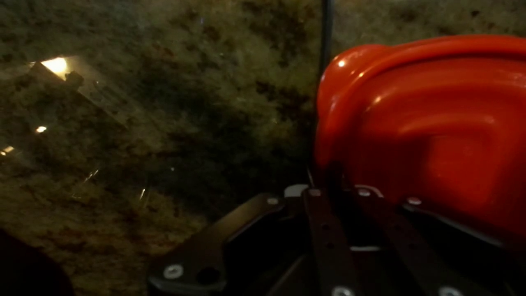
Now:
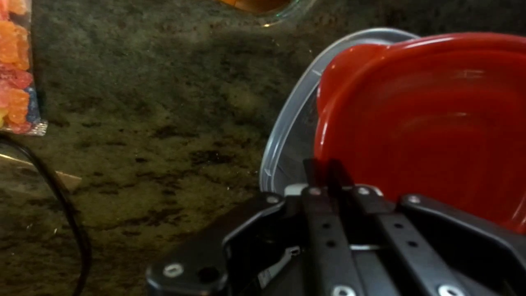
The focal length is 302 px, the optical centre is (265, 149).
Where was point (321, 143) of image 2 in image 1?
moved
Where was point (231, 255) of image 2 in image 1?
on the gripper
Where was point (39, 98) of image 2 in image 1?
out of view
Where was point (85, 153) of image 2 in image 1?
[396, 31]
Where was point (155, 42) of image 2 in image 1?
out of view
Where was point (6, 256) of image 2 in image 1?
[159, 170]
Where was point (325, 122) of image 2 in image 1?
moved
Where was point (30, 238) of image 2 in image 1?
[214, 152]
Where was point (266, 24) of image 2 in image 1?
out of view
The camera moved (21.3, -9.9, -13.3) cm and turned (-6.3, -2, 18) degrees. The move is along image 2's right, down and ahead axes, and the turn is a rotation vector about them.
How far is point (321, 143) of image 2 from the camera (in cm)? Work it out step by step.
In image 1: it moved, so can't triangulate
Depth by eye ≈ 15.4 cm
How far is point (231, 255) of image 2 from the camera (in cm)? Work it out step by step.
In image 1: it moves with the camera, so can't triangulate
Depth by eye ≈ 9.5 cm
